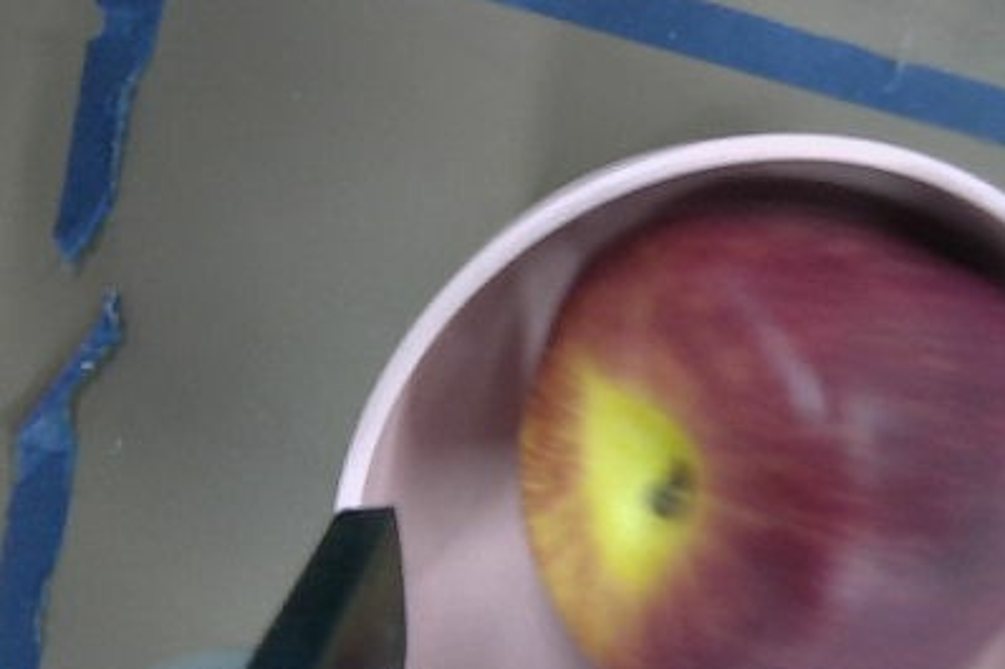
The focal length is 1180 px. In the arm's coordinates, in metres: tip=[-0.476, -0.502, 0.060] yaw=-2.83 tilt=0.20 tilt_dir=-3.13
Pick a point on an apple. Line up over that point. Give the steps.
Apple: at (801, 438)
Where the gripper would land: (723, 485)
Gap right in the picture ≈ 0.011 m
Gap up in the picture ≈ 0.008 m
Picture right, in the arm's axes = (cos(yaw), sin(yaw)) = (cos(-2.83), sin(-2.83)) = (-0.952, -0.307)
Picture up, in the arm's axes = (-sin(yaw), cos(yaw)) = (0.307, -0.952)
Move = gap right · picture right + gap up · picture up = 0.011 · (-0.952, -0.307) + 0.008 · (0.307, -0.952) = (-0.008, -0.011) m
Goal = tip + move = (-0.476, -0.502) + (-0.008, -0.011) = (-0.484, -0.513) m
Length of the move = √((-0.008)² + (-0.011)²) = 0.014 m
Lined up already (within 0.02 m)? 0.014 < 0.02, so yes
